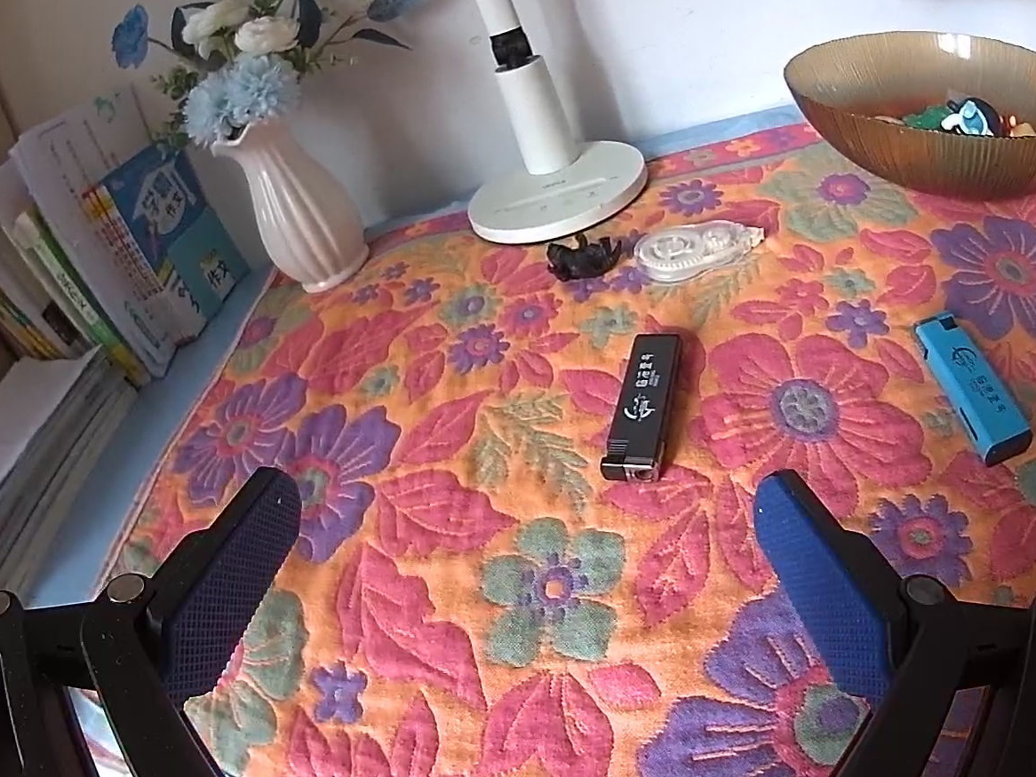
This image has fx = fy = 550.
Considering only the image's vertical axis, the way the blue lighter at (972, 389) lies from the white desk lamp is down.
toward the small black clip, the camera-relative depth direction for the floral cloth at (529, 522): farther
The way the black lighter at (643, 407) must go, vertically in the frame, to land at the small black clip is up.
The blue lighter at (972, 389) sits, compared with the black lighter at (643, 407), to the right in the photo.
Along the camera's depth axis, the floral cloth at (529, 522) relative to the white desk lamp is closer.
